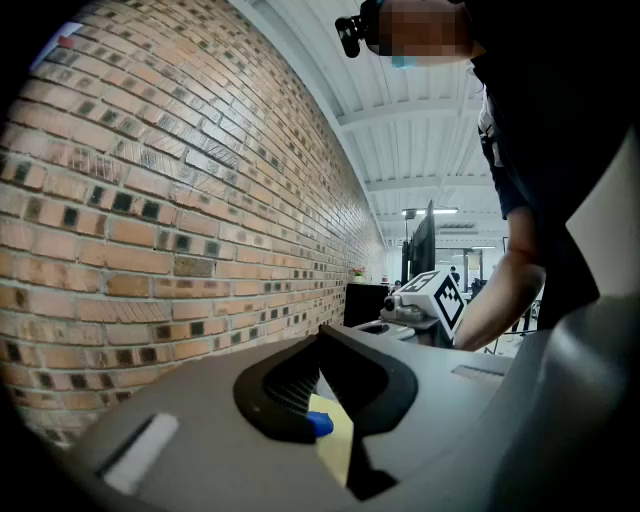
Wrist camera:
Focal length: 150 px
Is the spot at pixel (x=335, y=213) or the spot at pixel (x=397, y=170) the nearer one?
The spot at pixel (x=335, y=213)
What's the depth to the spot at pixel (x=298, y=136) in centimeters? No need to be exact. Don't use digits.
Seventy-four centimetres
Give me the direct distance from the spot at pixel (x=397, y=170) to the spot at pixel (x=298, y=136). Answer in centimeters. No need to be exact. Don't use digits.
Two hundred twenty-eight centimetres
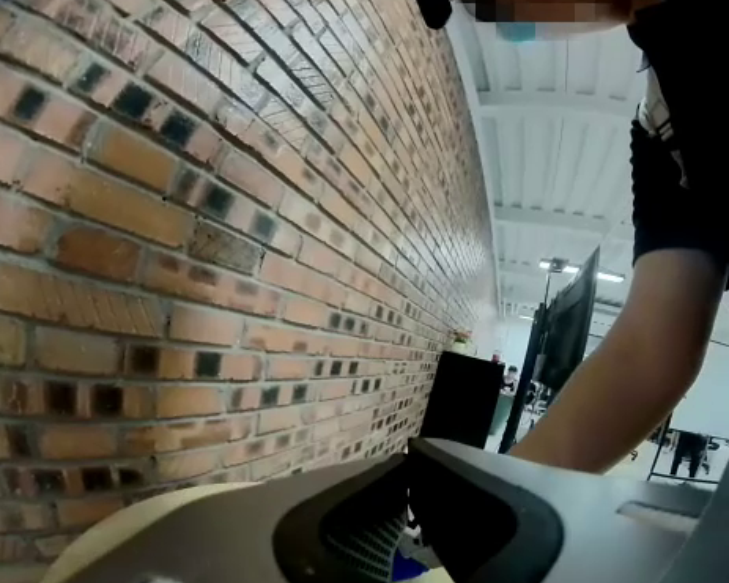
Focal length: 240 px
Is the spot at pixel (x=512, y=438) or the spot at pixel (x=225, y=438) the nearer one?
The spot at pixel (x=225, y=438)
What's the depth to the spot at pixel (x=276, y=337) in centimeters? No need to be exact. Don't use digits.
Forty-six centimetres
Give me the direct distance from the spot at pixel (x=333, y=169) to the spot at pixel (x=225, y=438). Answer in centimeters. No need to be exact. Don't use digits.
Fifty-seven centimetres
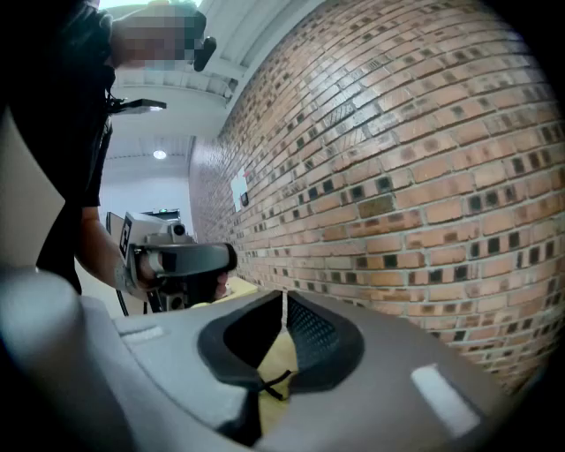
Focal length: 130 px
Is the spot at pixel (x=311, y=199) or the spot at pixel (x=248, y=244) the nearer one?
The spot at pixel (x=311, y=199)
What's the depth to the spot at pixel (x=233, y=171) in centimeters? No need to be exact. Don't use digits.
One hundred nine centimetres
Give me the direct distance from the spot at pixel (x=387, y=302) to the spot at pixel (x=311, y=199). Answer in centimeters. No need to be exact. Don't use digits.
Forty-nine centimetres
